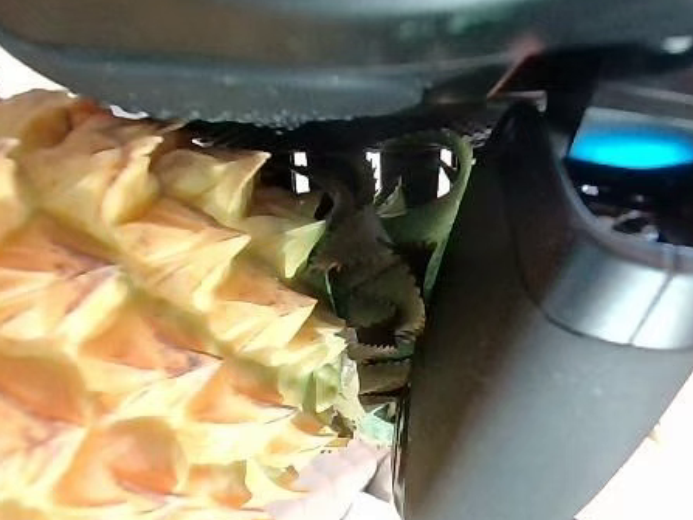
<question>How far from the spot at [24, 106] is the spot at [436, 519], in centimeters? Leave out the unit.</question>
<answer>9.3</answer>
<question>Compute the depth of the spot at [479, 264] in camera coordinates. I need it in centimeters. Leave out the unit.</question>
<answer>6.1</answer>
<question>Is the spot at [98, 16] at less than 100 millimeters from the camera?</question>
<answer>yes</answer>
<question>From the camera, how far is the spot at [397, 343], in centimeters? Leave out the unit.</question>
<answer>8.4</answer>
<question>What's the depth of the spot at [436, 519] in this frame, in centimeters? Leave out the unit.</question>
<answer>7.9</answer>
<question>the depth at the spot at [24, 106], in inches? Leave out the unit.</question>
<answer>2.9</answer>
